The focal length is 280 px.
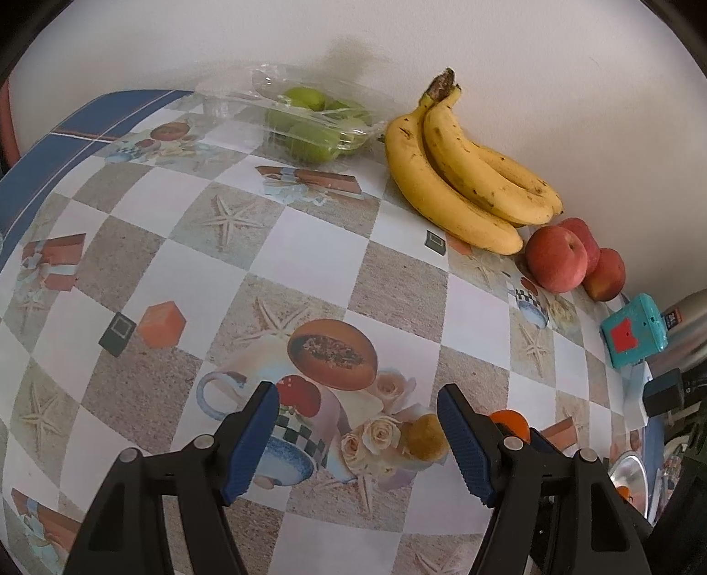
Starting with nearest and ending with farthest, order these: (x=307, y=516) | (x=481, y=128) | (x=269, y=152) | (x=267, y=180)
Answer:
(x=307, y=516)
(x=267, y=180)
(x=269, y=152)
(x=481, y=128)

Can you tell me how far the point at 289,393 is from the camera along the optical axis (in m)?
0.138

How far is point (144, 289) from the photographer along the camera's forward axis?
5.49 inches

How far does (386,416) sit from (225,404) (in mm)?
89

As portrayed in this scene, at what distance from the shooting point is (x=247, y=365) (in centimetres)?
14.0

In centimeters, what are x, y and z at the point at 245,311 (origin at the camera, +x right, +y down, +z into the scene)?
(-6.3, 1.3, 15.4)

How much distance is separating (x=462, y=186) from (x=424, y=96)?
0.100 meters

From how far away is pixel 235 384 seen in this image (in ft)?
0.434

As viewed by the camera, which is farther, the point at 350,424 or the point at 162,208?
the point at 162,208

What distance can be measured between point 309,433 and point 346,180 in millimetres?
210

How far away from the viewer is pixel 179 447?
10.5cm

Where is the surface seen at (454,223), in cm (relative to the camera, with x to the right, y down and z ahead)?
(8.7, -5.6, 23.0)

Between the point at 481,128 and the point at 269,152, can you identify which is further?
the point at 481,128

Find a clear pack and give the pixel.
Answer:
(312,122)

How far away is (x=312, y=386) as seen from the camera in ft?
0.473

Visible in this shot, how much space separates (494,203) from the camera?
0.216 m

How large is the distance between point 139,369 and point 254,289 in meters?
0.086

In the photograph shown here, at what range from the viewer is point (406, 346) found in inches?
6.75
